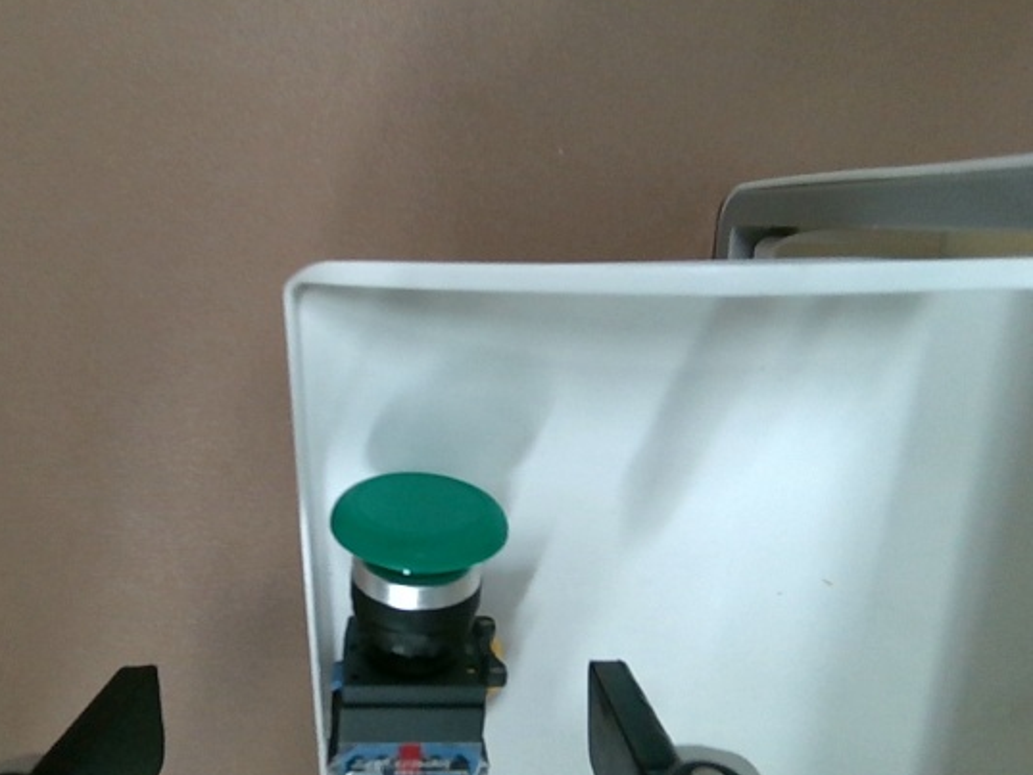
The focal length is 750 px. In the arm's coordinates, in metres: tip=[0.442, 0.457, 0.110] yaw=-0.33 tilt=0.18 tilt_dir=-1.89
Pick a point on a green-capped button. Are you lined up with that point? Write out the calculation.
Green-capped button: pixel (413, 643)
Spot straight below the gripper: (374, 678)
Error right in the picture ~ 0.009 m
Error up in the picture ~ 0.011 m
Picture right, in the arm's axes = (cos(yaw), sin(yaw)) = (cos(-0.33), sin(-0.33)) = (0.946, -0.324)
Picture up, in the arm's axes = (-sin(yaw), cos(yaw)) = (0.324, 0.946)
Move = error right * picture right + error up * picture up = 0.009 * (0.946, -0.324) + 0.011 * (0.324, 0.946) = (0.012, 0.007) m
New position = tip + move = (0.442, 0.457) + (0.012, 0.007) = (0.454, 0.464) m
Length of the move = sqrt(0.012**2 + 0.007**2) = 0.014 m
Lined up (within 0.02 m)? 0.014 < 0.02, so yes
